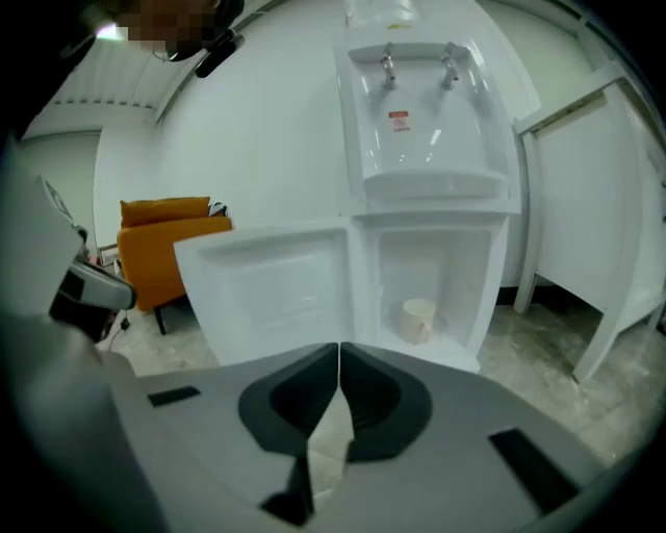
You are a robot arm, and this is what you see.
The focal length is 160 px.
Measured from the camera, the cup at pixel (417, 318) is 0.335 metres away.
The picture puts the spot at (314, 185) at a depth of 0.671 metres.
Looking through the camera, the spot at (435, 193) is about 0.197 metres away.
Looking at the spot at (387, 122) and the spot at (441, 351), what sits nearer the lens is the spot at (387, 122).
